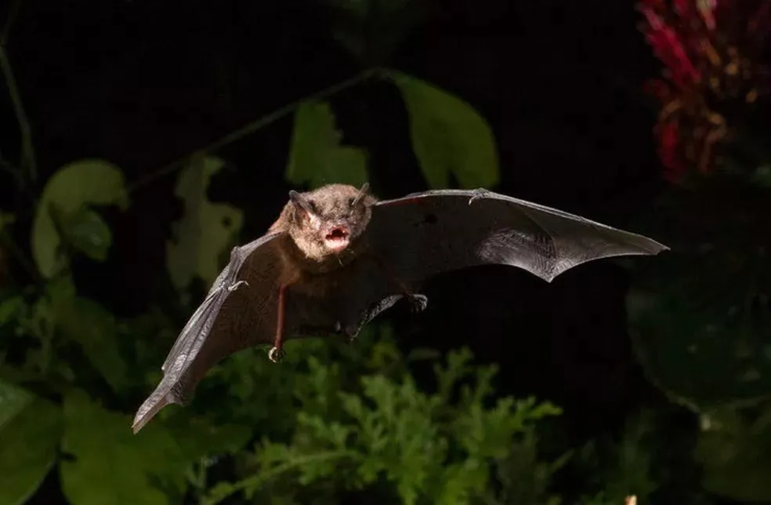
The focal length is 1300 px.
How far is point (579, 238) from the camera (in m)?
0.48
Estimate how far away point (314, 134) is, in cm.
70.4
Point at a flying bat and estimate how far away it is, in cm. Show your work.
Pixel: (367, 267)
Edge pixels: (175, 341), (665, 247)
Apparent size = sqrt((665 - 175)^2 + (341 - 247)^2) = 499 px
Actual size ≈ 17.9 cm
Distance = focal length * actual size / apparent size = 1300 * 17.9 / 499 = 46.6 cm
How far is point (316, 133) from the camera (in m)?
0.70
